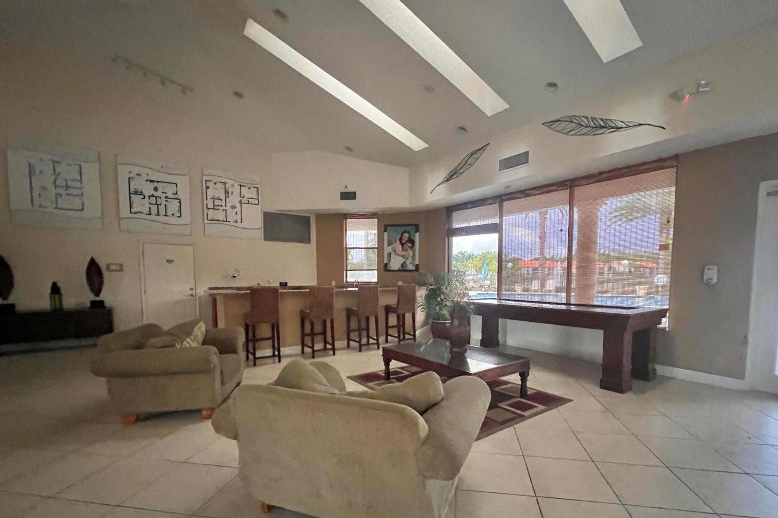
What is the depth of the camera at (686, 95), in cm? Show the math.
Opposite edges: (669, 98), (711, 82)
Real size ≈ 48.4 cm
Size in the image = sqrt((711 - 669)^2 + (98 - 82)^2) = 45 px
Focal length ≈ 330 px
Depth = focal length * real size / size in the image = 330 * 48.4 / 45 = 354.9 cm
